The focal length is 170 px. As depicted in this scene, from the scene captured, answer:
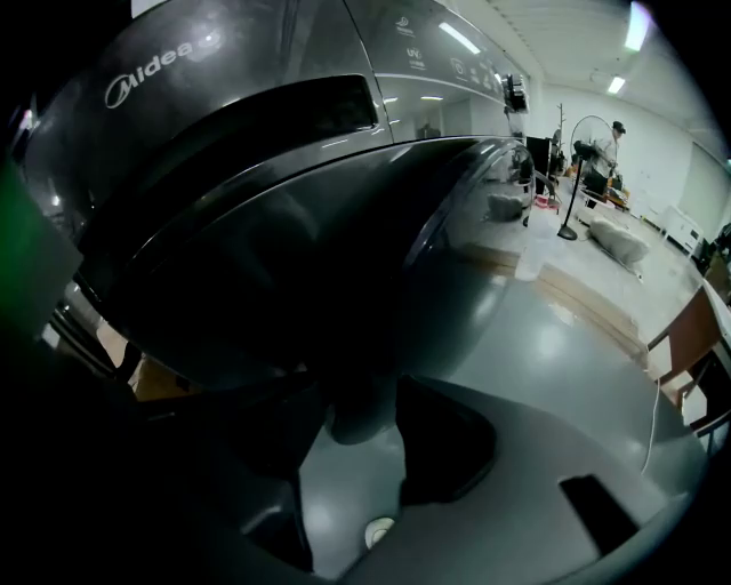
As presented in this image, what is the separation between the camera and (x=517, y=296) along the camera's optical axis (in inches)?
30.23

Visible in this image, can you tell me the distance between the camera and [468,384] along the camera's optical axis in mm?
559

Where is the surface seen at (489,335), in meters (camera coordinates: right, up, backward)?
(0.558, -0.199, -0.671)

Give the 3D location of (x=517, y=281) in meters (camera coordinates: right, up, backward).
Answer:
(0.912, 0.058, -0.839)

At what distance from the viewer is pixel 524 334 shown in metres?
0.62

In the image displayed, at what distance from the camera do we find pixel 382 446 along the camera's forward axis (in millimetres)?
493

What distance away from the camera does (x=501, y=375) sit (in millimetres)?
543

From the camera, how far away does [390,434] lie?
512mm

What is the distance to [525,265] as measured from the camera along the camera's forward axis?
32.77 inches

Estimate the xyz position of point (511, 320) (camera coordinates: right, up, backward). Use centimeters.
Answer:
(70.5, -14.1, -68.8)

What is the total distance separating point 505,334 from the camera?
2.141 feet

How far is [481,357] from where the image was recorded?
2.022 ft
